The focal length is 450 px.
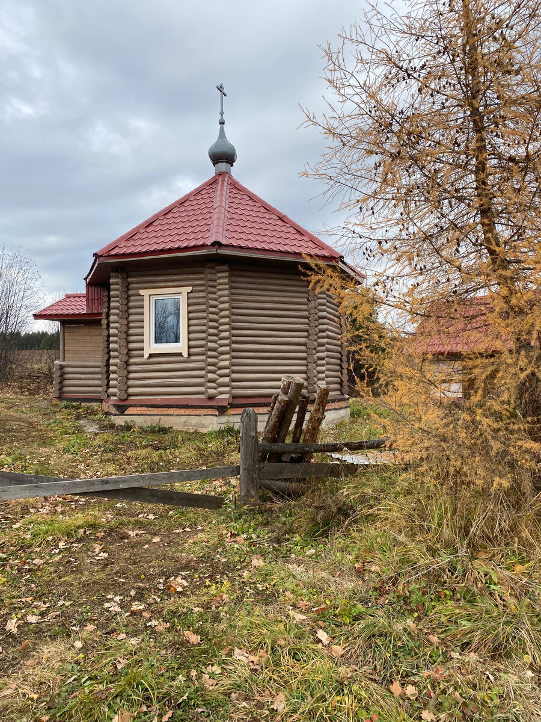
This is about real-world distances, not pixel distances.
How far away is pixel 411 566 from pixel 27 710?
2.76 metres

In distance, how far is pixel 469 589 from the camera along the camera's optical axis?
10.9 ft

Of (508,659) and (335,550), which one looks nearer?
(508,659)

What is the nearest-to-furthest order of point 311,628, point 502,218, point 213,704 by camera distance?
point 213,704 → point 311,628 → point 502,218

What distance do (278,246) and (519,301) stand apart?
773 centimetres

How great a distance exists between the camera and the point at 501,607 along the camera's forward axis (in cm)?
304

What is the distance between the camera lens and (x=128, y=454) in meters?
8.69

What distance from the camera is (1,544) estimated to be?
16.0ft

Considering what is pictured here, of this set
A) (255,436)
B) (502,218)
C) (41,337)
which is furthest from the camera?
(41,337)

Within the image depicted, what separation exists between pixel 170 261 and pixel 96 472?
535cm

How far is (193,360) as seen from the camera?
10641 millimetres

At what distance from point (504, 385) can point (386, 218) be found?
6.16ft

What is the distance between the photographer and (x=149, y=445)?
9258mm

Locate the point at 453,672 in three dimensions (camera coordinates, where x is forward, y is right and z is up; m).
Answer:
(2.71, 1.11, -1.89)

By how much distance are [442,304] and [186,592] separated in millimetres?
3509

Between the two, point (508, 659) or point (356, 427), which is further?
point (356, 427)

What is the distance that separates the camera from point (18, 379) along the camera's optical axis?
24.6 m

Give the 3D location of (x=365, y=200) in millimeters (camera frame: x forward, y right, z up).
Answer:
(4402, 931, 1582)

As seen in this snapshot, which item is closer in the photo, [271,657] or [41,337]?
[271,657]

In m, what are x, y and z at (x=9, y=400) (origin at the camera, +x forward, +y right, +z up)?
(17.64, -10.27, -1.55)

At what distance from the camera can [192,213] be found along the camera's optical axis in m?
11.7

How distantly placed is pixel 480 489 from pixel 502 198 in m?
2.52

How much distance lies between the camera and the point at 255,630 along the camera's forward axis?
325cm
